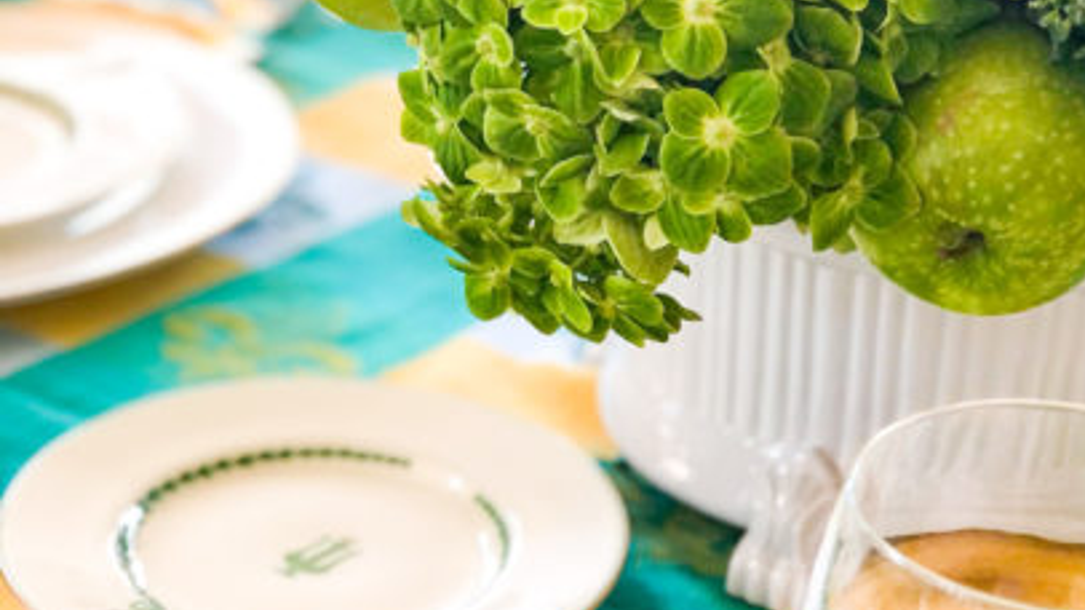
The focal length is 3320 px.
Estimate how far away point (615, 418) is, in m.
1.035
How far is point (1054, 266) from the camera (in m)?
0.894
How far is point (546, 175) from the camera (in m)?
0.859
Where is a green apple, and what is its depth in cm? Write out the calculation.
Position in the image: (1008, 175)
Edges: (952, 309), (1059, 62)
Apparent span = sqrt((1059 - 952)**2 + (309 - 62)**2) = 269 px
True span ~ 7.1 cm
Depth = focal length * true span / apparent span = 3320 * 7.1 / 269 = 87.6 cm
